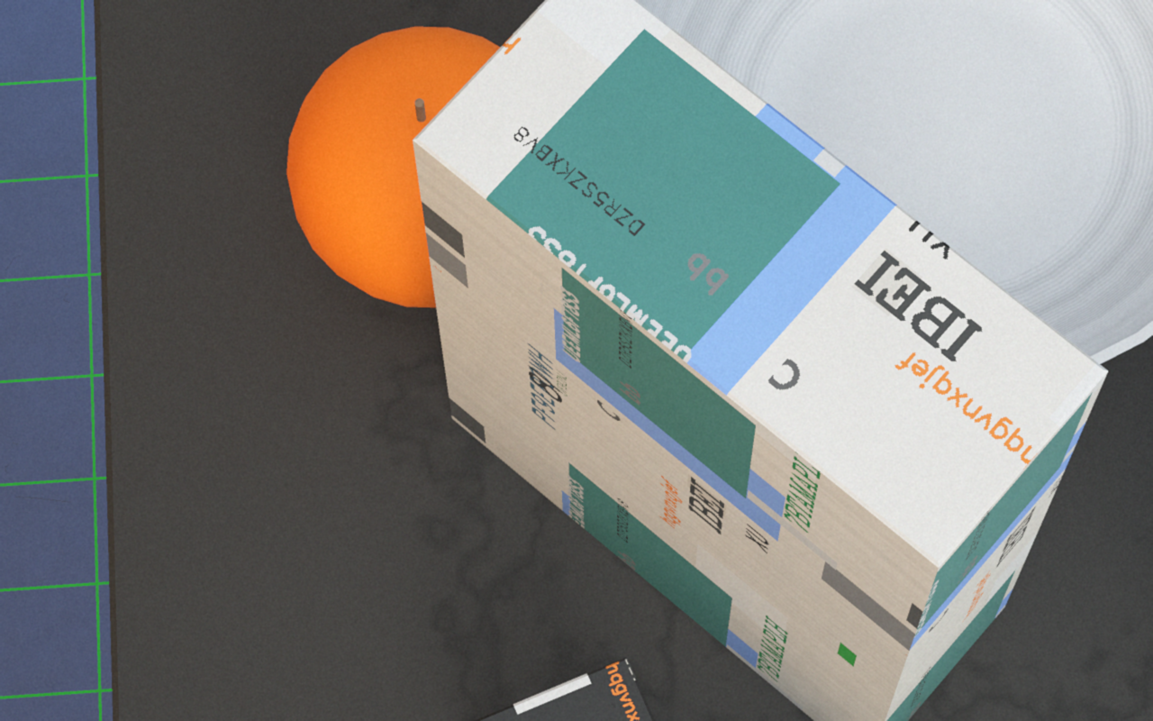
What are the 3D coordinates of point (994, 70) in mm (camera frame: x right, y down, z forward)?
(119, -82, 980)

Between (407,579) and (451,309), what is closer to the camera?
(451,309)

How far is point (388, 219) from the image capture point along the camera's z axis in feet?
2.971

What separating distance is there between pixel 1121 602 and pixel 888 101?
0.516ft

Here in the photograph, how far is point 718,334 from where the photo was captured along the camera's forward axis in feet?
2.438

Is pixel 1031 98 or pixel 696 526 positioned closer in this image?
pixel 696 526

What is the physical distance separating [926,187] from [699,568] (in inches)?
5.91

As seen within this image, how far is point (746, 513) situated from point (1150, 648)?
6.91 inches

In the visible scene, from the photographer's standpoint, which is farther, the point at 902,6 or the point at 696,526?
the point at 902,6

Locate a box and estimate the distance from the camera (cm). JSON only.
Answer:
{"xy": [739, 359], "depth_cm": 74.1}

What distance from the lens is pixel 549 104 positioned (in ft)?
2.495

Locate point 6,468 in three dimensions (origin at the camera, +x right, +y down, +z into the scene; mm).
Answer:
(-312, 59, 1884)

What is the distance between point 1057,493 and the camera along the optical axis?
0.944 meters

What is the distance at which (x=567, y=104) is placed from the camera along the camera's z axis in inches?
29.94

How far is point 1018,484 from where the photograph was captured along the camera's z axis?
2.448ft

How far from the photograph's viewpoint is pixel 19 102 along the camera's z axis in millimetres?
1953

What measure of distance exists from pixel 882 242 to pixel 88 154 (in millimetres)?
1244

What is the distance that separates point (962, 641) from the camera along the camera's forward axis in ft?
2.941
